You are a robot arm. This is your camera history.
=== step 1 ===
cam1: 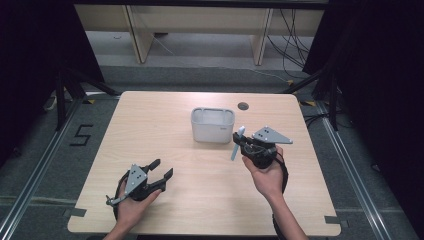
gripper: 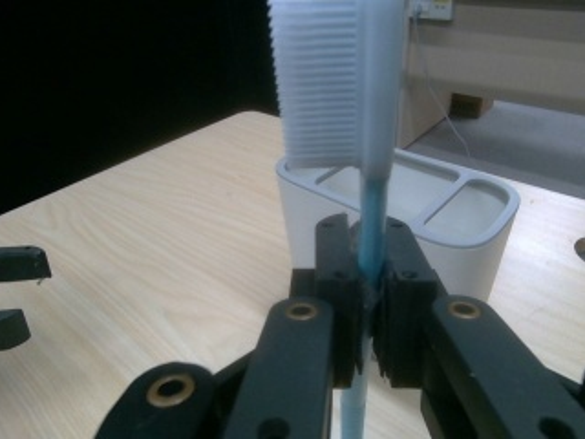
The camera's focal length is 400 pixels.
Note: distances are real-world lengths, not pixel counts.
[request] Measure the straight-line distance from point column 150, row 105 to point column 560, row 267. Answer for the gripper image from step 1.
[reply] Approximately 4.0 feet.
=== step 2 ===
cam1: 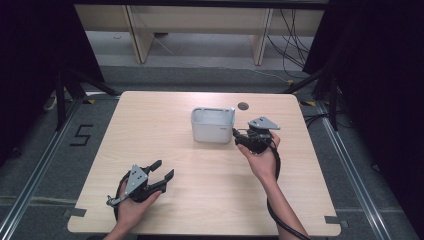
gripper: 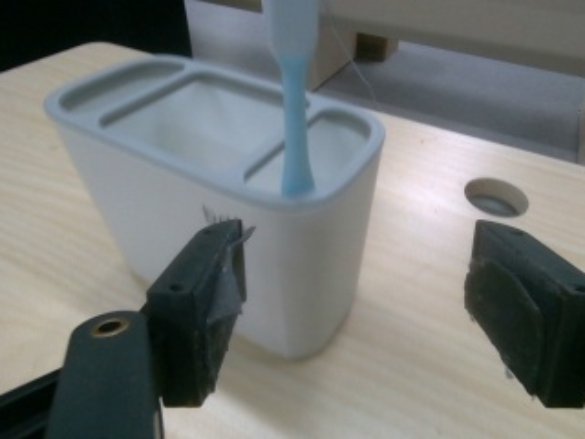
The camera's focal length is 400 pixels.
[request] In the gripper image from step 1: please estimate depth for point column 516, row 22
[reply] Approximately 4.2 feet.
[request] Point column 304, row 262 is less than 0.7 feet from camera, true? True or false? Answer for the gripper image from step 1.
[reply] False.
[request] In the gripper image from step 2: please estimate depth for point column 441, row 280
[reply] Approximately 0.8 feet.
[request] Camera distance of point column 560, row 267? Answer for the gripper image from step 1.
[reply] Approximately 1.0 feet.
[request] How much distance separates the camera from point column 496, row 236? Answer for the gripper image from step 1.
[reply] Approximately 0.6 feet.
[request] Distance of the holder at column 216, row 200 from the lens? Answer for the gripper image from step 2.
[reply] Approximately 0.5 feet.
